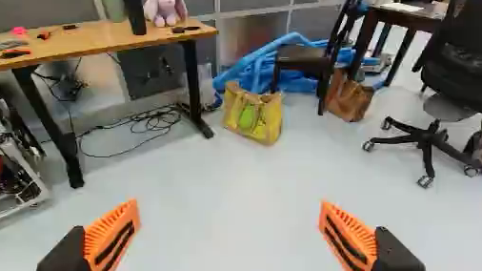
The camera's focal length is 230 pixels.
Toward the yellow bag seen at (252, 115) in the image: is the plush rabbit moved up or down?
down
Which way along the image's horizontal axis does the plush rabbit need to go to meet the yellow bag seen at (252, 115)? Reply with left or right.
right
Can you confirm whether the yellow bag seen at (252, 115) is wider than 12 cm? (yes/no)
yes
